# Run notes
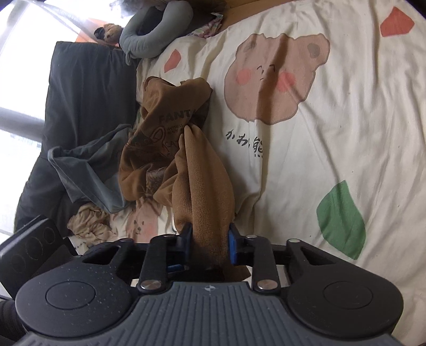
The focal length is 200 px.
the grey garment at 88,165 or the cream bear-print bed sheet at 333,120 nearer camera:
The cream bear-print bed sheet
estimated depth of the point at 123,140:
0.623 m
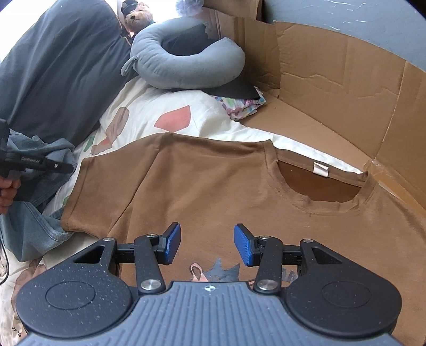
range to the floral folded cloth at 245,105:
0.436 m
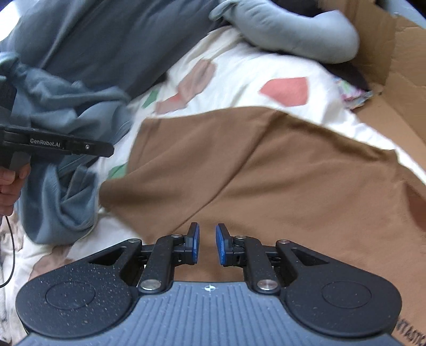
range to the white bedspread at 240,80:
0.280 m
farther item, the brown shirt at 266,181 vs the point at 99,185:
The point at 99,185
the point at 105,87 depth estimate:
0.356 m
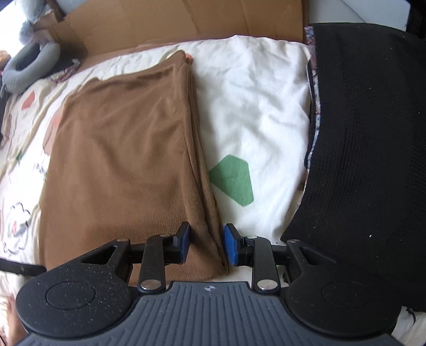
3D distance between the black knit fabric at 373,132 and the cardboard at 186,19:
0.430 m
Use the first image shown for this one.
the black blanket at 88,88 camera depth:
0.590 m
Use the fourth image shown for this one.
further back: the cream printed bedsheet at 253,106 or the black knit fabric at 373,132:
The cream printed bedsheet
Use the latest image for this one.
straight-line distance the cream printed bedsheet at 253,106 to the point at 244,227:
0.144 m
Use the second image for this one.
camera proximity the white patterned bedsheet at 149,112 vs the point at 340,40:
The point at 340,40
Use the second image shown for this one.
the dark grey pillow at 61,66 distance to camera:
0.339 m
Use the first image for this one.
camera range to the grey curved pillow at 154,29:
0.477 m
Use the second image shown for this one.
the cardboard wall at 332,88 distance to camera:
0.325 m
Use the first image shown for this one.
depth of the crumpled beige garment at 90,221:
0.667 m
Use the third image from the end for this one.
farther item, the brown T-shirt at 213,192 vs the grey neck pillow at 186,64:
The grey neck pillow
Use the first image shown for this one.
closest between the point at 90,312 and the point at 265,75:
The point at 90,312
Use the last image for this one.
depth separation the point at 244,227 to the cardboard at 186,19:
0.156 m
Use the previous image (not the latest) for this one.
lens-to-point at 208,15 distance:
0.299 m
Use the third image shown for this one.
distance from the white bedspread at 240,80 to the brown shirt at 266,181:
0.170 m
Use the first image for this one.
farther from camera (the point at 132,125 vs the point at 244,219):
The point at 132,125
